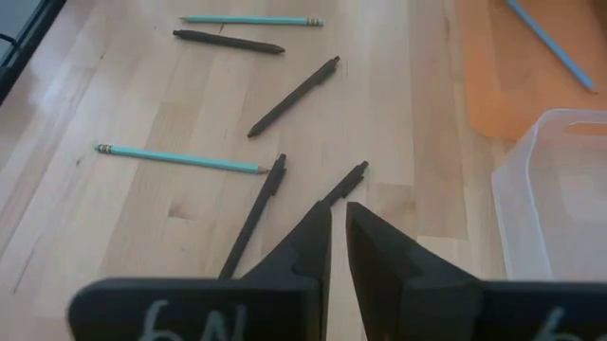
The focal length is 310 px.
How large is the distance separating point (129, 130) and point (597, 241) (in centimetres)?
47.4

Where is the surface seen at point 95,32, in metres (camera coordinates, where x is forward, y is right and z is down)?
(0.398, -0.271, -0.180)

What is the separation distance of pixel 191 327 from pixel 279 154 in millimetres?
284

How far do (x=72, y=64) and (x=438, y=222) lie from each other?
45.7 centimetres

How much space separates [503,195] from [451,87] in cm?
13.8

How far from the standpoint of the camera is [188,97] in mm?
351

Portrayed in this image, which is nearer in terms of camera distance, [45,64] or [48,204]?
[48,204]

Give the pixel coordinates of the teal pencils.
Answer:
(181, 160)

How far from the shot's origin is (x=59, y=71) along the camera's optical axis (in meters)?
0.371

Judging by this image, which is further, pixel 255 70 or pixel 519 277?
pixel 255 70

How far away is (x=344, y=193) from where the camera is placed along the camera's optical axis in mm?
298

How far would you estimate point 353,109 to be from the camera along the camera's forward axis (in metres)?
0.343

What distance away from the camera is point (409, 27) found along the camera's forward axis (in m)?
0.395

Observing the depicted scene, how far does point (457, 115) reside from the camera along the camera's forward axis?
1.113 ft

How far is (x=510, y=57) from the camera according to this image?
1.219 ft

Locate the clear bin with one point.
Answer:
(560, 200)

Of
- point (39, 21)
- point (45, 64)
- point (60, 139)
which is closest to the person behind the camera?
point (60, 139)

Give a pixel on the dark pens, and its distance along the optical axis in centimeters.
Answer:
(295, 95), 34.7 centimeters

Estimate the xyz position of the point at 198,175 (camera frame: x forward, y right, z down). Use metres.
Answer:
(0.310, -0.105, 0.006)

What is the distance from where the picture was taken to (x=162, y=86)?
14.11 inches
